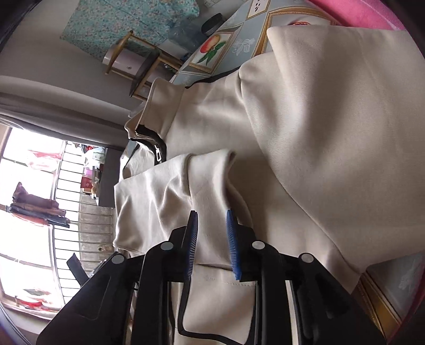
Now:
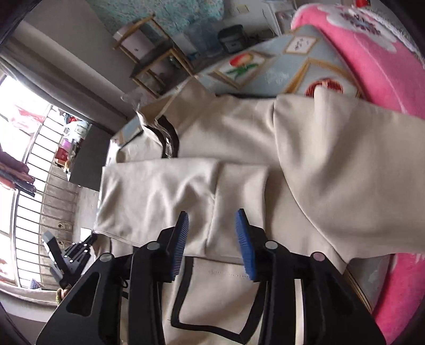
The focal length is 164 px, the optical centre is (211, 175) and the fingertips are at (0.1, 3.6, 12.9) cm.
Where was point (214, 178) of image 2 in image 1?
[185, 176]
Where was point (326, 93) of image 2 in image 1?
[281, 30]
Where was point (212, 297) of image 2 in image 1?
[207, 307]
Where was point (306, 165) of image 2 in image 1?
[284, 131]
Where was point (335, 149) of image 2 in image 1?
[316, 97]
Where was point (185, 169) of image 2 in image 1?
[167, 172]
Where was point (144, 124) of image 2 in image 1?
[129, 137]
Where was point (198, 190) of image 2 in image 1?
[177, 192]
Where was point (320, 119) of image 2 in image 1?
[283, 65]
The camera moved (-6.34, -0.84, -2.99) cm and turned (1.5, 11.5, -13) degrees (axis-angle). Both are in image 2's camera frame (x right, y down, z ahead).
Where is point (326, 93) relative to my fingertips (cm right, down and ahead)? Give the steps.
In image 1: (281, 30)
Lens distortion: too large to triangulate
Depth by eye ≈ 12.8 cm
Right of the camera ≈ 12.5 cm
Down from the camera ≈ -9.0 cm
From the fingertips = (right, down, depth) - fingertips = (12.5, -9.0, 12.8) - (0.1, 3.6, 12.9) = (12.4, -12.6, -0.1) cm
Would the fingertips close on that exact spot? no
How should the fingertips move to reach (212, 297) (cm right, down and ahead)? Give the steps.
In image 1: (207, 307)
Lens distortion: too large to triangulate
Depth by eye ≈ 15.5 cm
Right of the camera ≈ 0.1 cm
Down from the camera ≈ 14.5 cm
From the fingertips = (right, down, depth) - fingertips = (0.1, 14.5, 15.5) - (0.1, 3.6, 12.9) = (0.0, 10.9, 2.6) cm
Would the fingertips close on that exact spot? no
